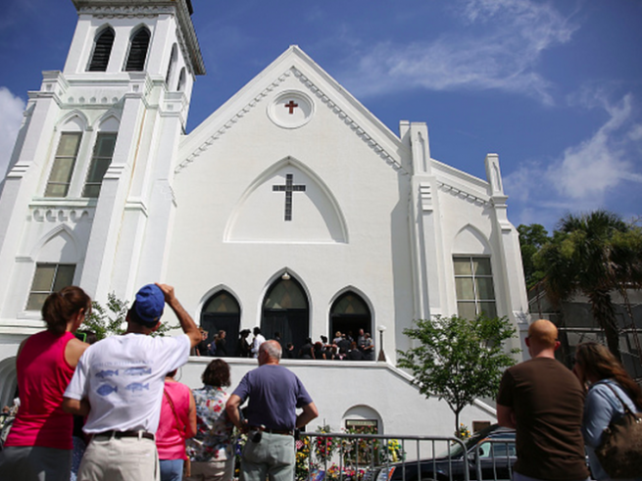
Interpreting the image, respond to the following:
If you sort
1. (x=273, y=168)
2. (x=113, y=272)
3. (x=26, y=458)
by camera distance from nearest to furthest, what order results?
(x=26, y=458) → (x=113, y=272) → (x=273, y=168)

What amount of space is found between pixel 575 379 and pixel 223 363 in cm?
293

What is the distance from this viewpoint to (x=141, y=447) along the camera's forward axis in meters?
2.71

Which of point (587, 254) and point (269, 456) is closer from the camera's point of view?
point (269, 456)

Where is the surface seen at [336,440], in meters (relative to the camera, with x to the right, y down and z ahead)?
(0.31, 3.94, 9.71)

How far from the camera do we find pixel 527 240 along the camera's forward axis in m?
36.4

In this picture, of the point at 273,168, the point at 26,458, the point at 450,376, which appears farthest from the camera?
the point at 273,168

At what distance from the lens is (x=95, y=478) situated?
2.64 meters

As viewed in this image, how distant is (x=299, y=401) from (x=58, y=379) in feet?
6.76

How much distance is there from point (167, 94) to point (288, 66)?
511 centimetres

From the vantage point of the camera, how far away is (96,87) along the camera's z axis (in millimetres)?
18989

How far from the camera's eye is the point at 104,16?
70.3 feet

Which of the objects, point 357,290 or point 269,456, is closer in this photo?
point 269,456

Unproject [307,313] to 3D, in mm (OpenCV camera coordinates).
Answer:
(-463, 2470, 16509)

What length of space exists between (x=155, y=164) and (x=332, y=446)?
13.2 metres

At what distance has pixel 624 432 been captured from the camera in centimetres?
334

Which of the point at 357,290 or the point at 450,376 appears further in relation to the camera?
the point at 357,290

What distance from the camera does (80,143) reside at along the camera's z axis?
1766cm

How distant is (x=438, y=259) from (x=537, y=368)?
43.7ft

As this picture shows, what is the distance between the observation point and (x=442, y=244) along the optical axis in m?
17.1

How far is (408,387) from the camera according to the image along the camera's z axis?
12721 mm

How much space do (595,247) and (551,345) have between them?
45.7ft

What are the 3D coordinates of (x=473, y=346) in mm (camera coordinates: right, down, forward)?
(3507, 2431, 11388)
